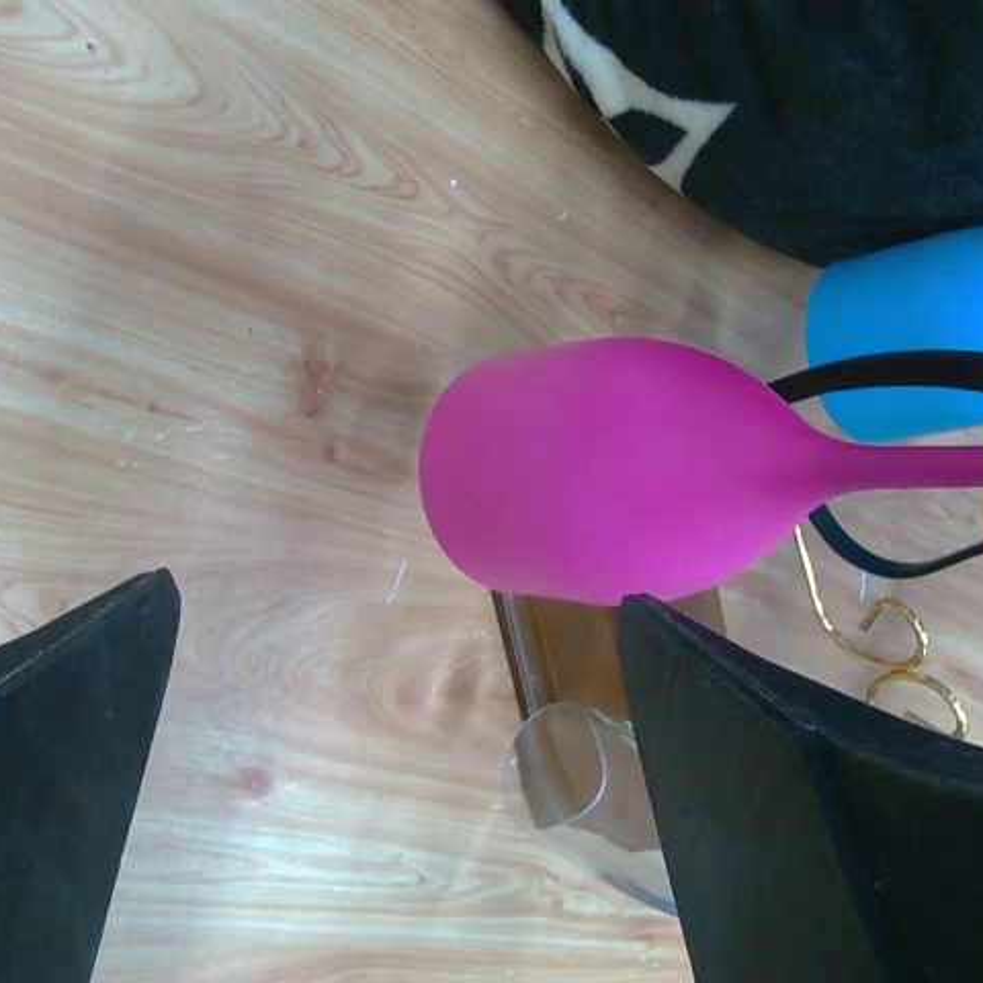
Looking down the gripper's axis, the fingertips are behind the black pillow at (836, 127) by 216 millimeters.
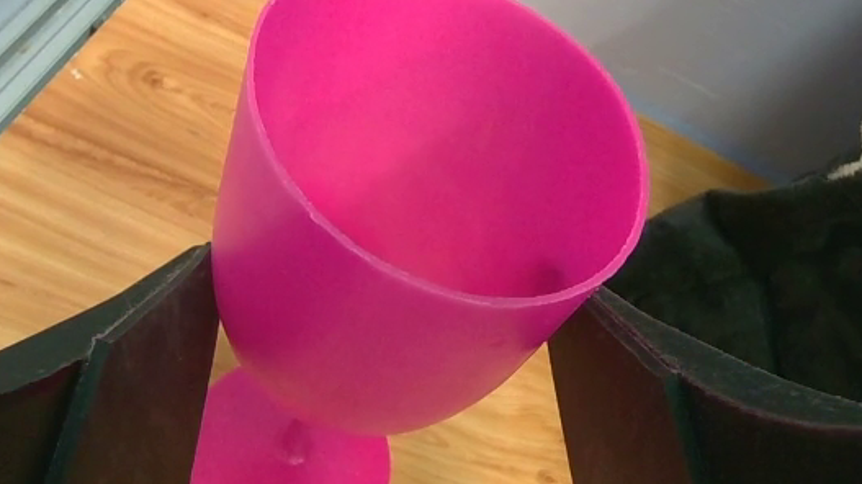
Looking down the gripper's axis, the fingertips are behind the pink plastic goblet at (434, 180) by 24 millimeters.
